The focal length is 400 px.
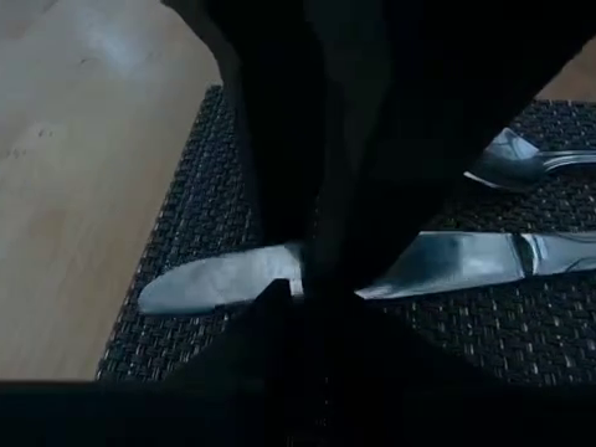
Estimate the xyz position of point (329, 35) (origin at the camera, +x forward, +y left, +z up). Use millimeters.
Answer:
(50, -4, 23)

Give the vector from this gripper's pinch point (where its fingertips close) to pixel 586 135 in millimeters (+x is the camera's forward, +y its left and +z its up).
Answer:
(15, -83, 46)

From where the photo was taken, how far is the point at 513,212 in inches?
4.50

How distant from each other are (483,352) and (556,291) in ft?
0.086

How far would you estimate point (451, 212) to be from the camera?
11.4 cm

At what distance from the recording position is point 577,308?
103 mm

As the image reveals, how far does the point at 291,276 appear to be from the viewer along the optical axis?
102 millimetres

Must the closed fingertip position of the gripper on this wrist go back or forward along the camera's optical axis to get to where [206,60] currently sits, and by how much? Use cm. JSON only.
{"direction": "forward", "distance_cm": 4.8}

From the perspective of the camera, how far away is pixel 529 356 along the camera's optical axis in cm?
9.7

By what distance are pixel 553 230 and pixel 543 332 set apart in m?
0.028

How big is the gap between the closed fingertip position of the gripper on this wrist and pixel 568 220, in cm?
7.4

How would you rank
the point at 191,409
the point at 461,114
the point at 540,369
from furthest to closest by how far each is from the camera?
the point at 540,369 > the point at 461,114 > the point at 191,409

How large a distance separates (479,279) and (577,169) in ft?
0.150

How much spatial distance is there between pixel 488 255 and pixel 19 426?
105mm

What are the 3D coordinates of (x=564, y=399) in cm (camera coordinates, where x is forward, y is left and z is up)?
(3.6, -2.3, -1.5)

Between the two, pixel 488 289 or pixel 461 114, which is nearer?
pixel 461 114

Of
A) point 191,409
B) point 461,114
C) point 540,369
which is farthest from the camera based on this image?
point 540,369

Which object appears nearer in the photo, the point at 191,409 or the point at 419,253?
the point at 191,409

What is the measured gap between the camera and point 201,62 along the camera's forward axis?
157mm

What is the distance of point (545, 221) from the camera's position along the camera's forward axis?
0.113 metres

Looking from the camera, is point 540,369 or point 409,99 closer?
point 409,99

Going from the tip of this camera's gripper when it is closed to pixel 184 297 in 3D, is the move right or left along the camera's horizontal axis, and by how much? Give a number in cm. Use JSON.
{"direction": "left", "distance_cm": 3.6}

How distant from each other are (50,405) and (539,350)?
0.337 ft

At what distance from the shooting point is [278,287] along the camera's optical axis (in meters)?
0.097

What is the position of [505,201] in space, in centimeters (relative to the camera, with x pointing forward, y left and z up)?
(11.5, -5.7, 0.6)

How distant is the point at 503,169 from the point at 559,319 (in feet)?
0.136

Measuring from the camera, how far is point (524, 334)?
0.100m
